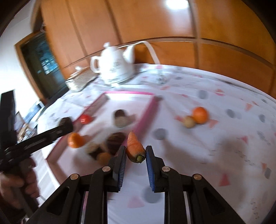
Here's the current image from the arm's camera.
Do you think the point at column 121, row 198 or the small potato located at column 189, row 121 is closer to the camera? Answer: The point at column 121, row 198
Do you think the point at column 98, row 111 or the point at column 66, row 63 is closer to the camera? Answer: The point at column 98, row 111
Do you think the point at column 163, row 139 or the point at column 116, row 159 is closer to the camera? Answer: The point at column 116, row 159
Do you think the point at column 201, row 171 or the point at column 79, row 147 is closer to the camera? Answer: The point at column 201, row 171
Give the 3D distance separating the point at column 98, row 111 and the small potato located at column 189, row 121. Use millimeters. No need to be exact. Answer: Approximately 265 mm
